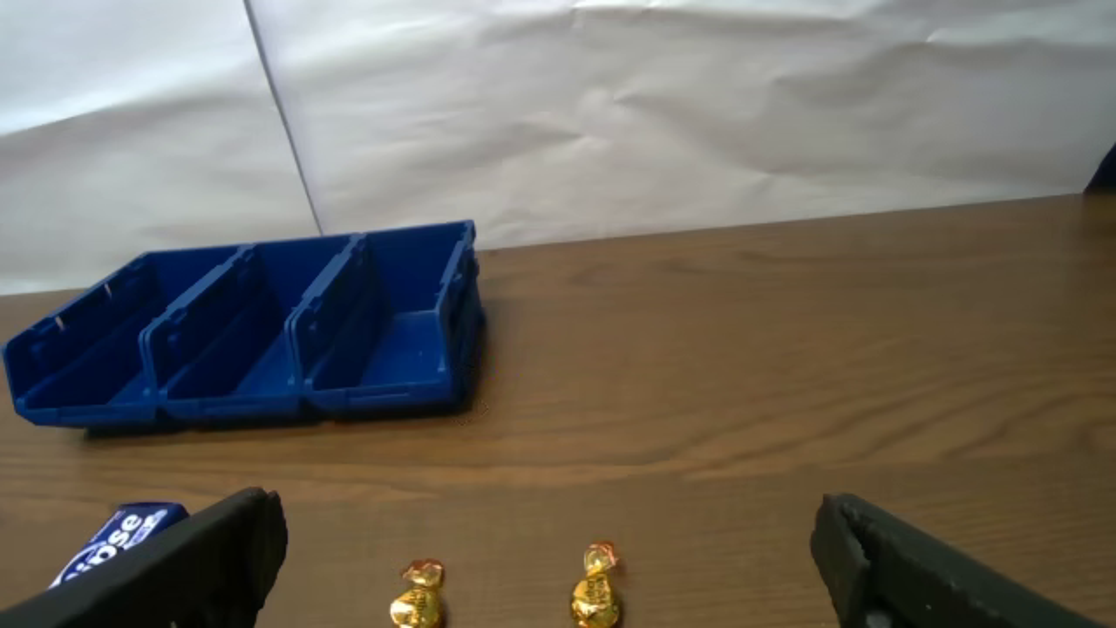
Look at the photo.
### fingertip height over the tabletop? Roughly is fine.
The drop is 171 millimeters.

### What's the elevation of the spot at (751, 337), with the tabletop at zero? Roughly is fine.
Its height is 0 millimeters.

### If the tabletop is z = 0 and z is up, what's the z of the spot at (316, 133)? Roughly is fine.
It's 143 millimeters up.

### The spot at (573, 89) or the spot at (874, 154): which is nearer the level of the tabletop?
It's the spot at (874, 154).

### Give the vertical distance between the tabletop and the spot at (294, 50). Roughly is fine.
It's 218 millimeters up.

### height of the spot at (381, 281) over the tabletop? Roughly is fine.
It's 40 millimeters up.

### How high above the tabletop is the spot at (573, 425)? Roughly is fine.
It's 0 millimeters up.

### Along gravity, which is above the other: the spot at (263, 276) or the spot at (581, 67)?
It's the spot at (581, 67).

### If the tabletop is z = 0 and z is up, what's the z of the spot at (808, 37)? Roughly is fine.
It's 179 millimeters up.

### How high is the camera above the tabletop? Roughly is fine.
It's 248 millimeters up.

